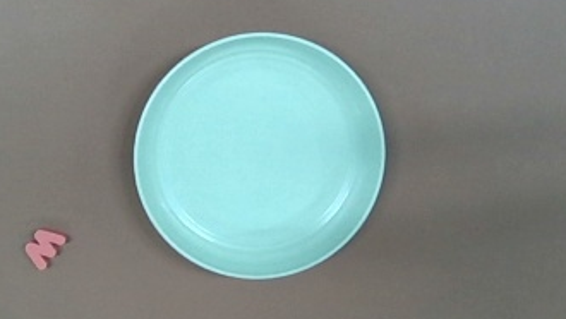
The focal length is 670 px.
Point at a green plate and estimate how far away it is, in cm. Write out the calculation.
Position in the image: (259, 155)
Endpoints: (134, 156), (385, 156)
Span in the image = 385 - 134 = 251 px
Physical span ~ 19.8 cm
Distance = focal length * physical span / span in the image = 670 * 19.8 / 251 = 52.9 cm
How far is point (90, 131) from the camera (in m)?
0.539
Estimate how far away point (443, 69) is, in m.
0.537
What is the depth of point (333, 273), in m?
0.573
